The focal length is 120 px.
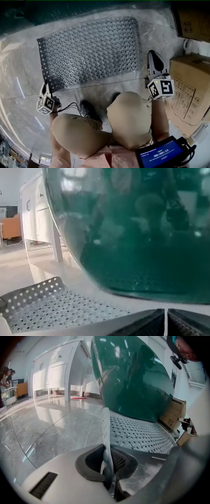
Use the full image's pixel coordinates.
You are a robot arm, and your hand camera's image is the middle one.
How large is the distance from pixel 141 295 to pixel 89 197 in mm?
365

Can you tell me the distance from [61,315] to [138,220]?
387mm

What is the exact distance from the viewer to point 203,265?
0.24 metres

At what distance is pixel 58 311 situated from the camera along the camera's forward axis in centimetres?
42.9

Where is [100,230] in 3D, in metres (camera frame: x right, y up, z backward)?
(-0.016, 0.064, -0.389)

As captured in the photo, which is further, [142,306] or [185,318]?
[142,306]

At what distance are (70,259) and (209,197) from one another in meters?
1.06

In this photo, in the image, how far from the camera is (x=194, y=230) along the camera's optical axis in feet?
0.73

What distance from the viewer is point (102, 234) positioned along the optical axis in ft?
1.28

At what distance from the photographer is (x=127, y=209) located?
1.005 ft

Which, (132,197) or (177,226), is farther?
(132,197)

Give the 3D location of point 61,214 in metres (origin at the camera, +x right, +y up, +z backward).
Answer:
(-0.172, 0.135, -0.488)

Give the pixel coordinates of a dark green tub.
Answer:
[163,218]

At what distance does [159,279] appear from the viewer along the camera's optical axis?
0.34 metres

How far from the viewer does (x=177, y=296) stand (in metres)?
0.33

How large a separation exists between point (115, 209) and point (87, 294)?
36.0cm

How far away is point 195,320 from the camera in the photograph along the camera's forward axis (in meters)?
0.06
